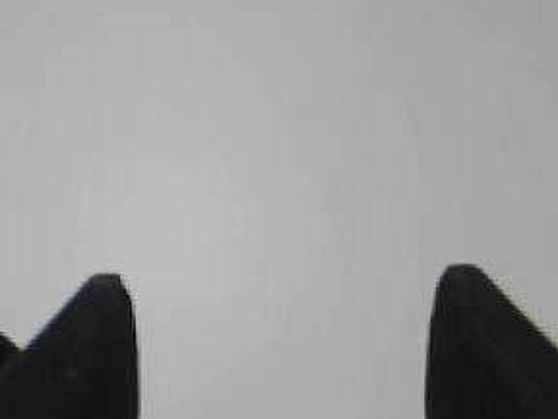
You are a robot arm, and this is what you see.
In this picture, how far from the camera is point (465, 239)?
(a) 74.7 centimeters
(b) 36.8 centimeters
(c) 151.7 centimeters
b

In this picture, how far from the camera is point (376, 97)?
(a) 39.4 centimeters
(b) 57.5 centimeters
a

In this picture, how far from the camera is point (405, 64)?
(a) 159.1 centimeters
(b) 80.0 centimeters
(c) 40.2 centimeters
c

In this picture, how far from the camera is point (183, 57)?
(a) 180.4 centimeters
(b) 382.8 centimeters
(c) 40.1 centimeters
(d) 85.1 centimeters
c

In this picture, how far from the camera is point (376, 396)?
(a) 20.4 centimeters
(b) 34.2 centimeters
b

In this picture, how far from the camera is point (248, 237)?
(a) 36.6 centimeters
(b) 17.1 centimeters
a

